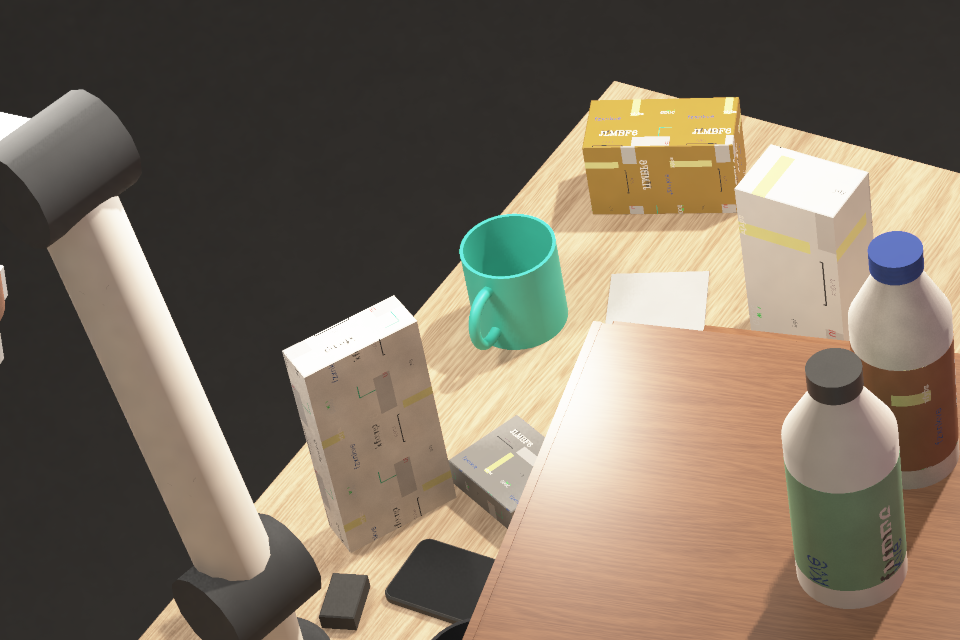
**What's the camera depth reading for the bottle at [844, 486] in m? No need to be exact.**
around 1.5 m

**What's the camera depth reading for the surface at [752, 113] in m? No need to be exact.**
around 4.1 m

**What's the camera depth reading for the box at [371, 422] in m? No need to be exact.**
around 2.3 m

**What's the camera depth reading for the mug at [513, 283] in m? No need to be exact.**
around 2.4 m

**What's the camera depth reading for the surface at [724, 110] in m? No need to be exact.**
around 2.6 m

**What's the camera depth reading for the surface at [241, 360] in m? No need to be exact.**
around 3.8 m

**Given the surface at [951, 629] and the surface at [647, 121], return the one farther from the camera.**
the surface at [647, 121]

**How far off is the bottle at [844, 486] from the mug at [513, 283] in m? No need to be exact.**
around 0.9 m

